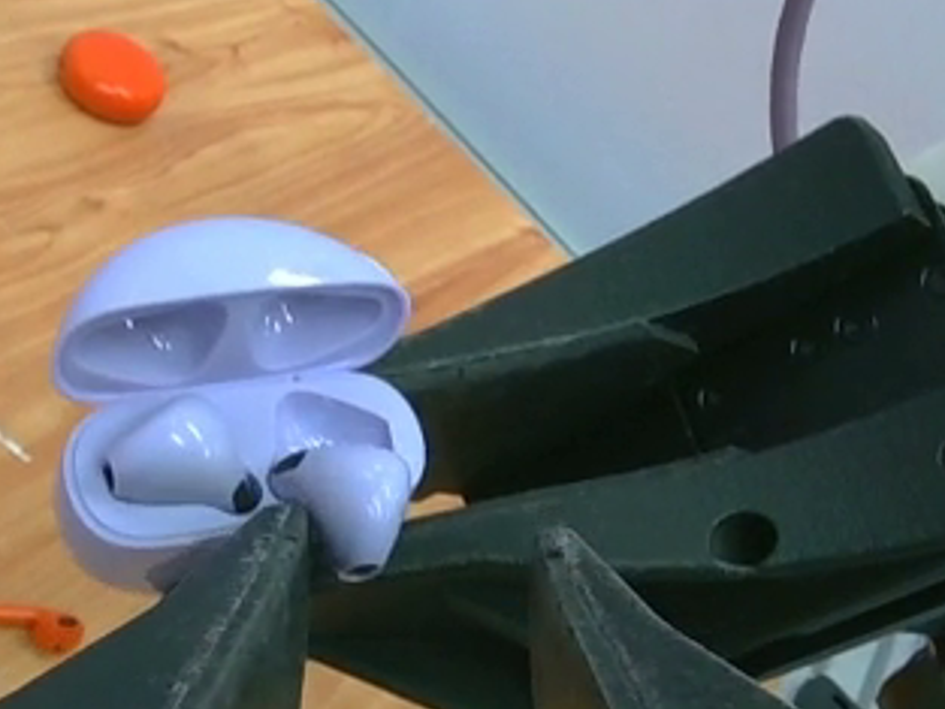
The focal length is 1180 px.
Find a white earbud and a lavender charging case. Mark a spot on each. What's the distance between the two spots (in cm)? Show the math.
White earbud: at (354, 487), depth ≈ 14.9 cm
Lavender charging case: at (255, 315), depth ≈ 14.6 cm
Difference across the image ≈ 2.5 cm
Depth difference = 14.9 − 14.6 = 0.3 cm
Distance = √(difference across the image² + depth difference²) = √(2.5² + 0.3²) = 2.5 cm
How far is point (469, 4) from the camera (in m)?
0.775
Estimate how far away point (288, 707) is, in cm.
13.6
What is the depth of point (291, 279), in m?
0.144
